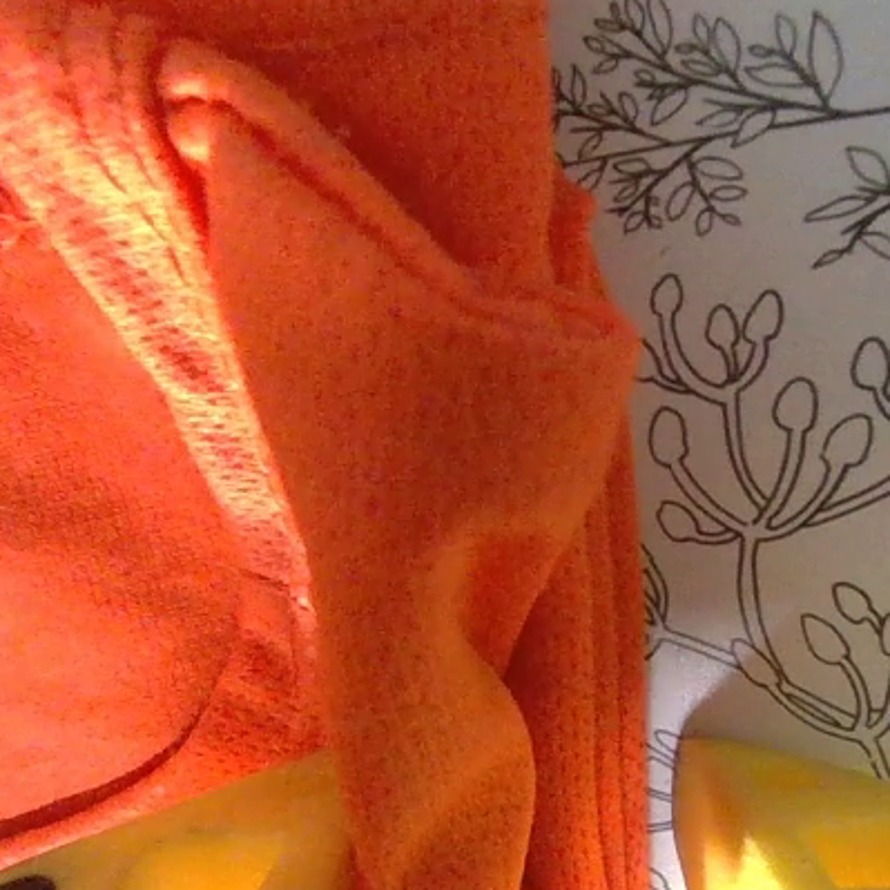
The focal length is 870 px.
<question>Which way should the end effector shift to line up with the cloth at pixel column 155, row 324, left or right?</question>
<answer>left</answer>
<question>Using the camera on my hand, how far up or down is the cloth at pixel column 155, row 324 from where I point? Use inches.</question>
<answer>1.9 inches up</answer>
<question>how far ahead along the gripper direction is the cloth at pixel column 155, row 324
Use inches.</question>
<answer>0.4 inches</answer>
